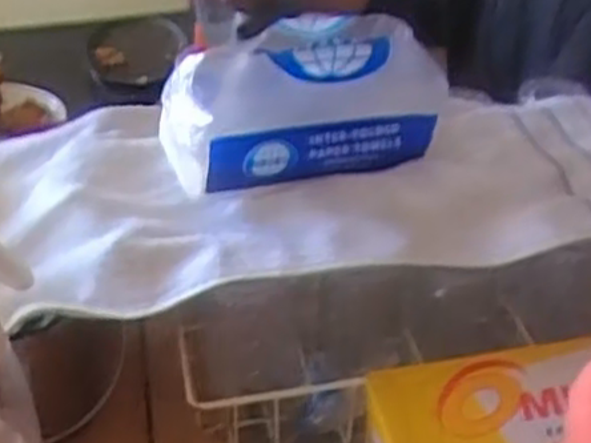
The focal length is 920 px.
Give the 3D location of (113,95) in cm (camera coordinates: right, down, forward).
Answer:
(-27.6, -19.2, 139.8)

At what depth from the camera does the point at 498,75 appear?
5.222 ft

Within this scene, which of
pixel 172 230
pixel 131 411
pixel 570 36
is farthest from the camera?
pixel 570 36

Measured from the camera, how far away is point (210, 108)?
62.6 centimetres

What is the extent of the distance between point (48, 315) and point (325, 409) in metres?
0.200

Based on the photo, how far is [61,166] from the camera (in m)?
0.725

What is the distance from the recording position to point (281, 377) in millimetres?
663

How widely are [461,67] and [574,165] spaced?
91.6 centimetres

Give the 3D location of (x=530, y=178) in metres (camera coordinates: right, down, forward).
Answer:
(0.181, -0.033, 0.713)

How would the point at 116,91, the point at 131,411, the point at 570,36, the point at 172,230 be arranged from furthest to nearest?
the point at 116,91
the point at 570,36
the point at 131,411
the point at 172,230

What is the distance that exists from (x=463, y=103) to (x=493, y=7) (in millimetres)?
762

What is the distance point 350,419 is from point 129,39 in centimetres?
98.1

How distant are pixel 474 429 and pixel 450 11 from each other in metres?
1.112

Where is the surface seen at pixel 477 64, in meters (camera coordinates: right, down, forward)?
(0.314, -0.271, 1.598)

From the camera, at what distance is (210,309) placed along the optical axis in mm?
613

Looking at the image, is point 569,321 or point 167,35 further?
point 167,35

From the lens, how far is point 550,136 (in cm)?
76.4

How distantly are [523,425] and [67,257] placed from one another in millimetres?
325

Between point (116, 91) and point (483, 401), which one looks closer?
point (483, 401)

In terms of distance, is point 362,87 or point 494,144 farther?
point 494,144

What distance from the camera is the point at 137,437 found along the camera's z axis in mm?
727

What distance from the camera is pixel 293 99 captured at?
66.0cm

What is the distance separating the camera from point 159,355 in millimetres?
784
